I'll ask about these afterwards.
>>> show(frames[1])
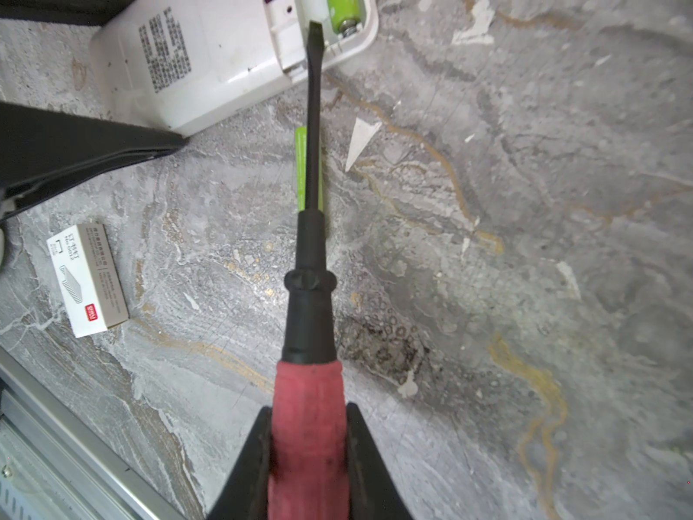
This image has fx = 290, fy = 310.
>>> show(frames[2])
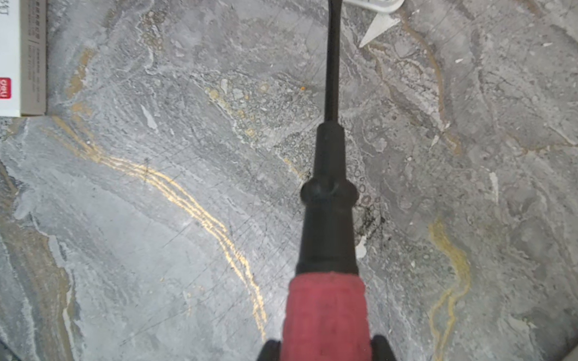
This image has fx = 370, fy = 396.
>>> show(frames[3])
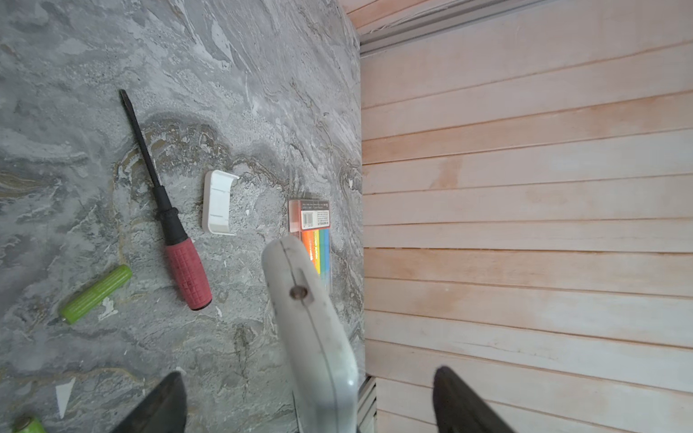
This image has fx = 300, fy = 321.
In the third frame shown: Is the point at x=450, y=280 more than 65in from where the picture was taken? nope
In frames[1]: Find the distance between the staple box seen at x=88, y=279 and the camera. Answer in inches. around 5.5in
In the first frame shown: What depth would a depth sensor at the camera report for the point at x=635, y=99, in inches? around 3.8in
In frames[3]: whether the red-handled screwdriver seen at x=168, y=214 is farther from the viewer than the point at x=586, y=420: nope
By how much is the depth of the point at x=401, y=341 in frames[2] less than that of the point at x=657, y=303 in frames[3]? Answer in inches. 15.7in
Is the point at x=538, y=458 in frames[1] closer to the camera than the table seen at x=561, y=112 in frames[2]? yep
